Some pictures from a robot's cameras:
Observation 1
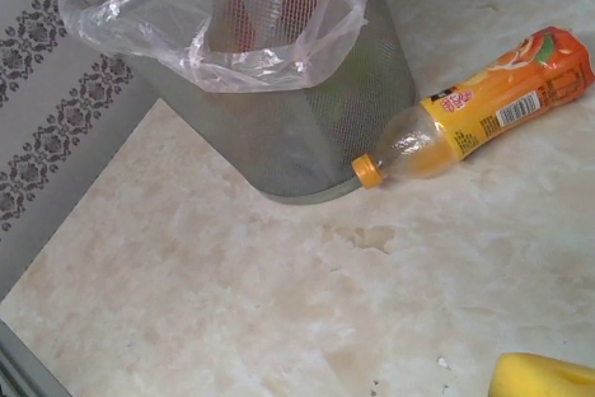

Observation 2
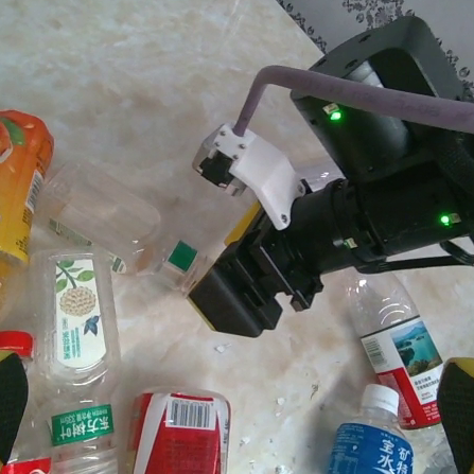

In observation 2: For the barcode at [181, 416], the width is 0.017 meters.
